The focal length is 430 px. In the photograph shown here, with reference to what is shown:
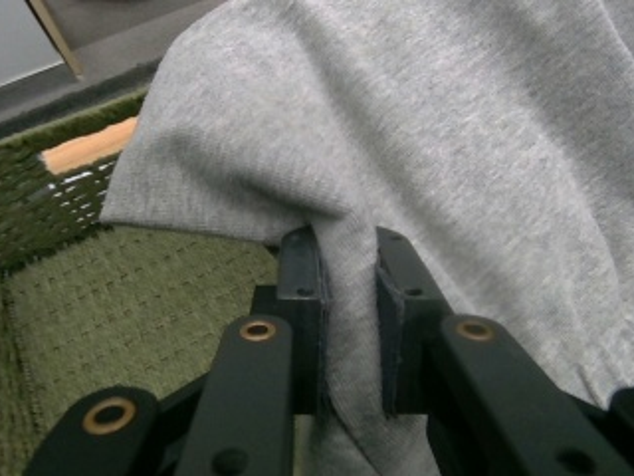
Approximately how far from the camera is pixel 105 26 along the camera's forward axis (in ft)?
4.849

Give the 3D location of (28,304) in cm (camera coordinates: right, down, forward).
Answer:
(-23.3, 5.4, 33.5)

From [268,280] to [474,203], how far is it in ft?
0.833

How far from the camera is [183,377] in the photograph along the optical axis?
308 millimetres

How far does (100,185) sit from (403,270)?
0.326 metres

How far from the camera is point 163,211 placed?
3.59 inches

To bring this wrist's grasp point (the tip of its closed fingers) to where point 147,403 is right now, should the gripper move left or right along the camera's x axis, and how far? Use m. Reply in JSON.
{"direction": "left", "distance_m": 0.028}

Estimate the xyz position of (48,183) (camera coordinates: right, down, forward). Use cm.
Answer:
(-20.4, -4.1, 31.6)

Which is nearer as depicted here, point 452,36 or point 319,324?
point 319,324

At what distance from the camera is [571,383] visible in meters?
0.115

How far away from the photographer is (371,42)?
116mm

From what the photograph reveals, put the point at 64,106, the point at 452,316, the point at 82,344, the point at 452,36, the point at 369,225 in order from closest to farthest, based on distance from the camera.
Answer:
the point at 452,316, the point at 369,225, the point at 452,36, the point at 82,344, the point at 64,106

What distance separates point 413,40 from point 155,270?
0.959ft

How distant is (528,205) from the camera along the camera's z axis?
0.121 meters

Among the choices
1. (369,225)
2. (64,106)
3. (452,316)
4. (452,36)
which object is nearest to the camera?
(452,316)

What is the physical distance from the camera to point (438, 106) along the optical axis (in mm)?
119

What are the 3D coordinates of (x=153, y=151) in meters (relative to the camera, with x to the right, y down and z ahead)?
(-0.035, -0.018, 0.089)

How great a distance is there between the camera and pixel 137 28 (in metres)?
1.467

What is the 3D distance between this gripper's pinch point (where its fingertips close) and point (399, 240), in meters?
0.022

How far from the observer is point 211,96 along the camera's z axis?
93 millimetres

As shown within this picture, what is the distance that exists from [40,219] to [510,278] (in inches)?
13.98

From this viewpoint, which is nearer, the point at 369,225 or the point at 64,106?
the point at 369,225

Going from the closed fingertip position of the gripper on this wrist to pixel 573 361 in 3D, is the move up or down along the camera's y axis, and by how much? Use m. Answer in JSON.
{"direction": "down", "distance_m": 0.025}

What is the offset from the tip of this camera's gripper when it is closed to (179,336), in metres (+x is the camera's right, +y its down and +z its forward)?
(-0.110, 0.068, 0.211)

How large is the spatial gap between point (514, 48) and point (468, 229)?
69 mm

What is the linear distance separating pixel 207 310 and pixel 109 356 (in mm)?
79

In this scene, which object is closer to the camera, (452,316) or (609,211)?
(452,316)
